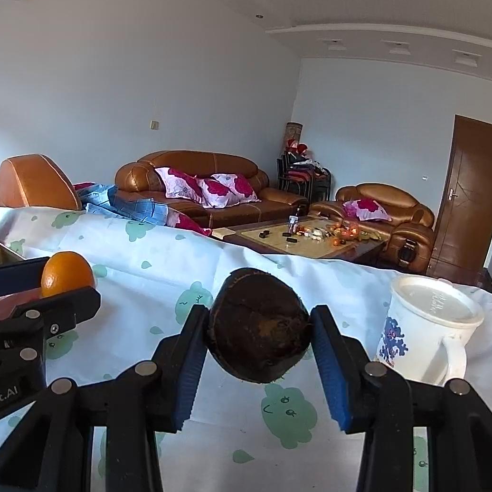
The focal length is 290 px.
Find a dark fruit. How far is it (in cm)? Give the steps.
Location: (260, 329)
Edge pixels: (232, 375), (283, 282)
Apparent size = √((283 − 232)² + (375 − 282)²) = 106 px
Physical size ≈ 4.0 cm
Depth = focal length × physical size ÷ apparent size = 290 × 4.0 ÷ 106 = 10.9 cm
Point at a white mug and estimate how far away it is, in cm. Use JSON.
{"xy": [430, 325], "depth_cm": 19.4}
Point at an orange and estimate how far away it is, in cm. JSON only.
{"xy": [68, 271], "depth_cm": 13.4}
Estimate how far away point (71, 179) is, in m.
2.184
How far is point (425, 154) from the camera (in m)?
3.473
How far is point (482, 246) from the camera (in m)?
3.183
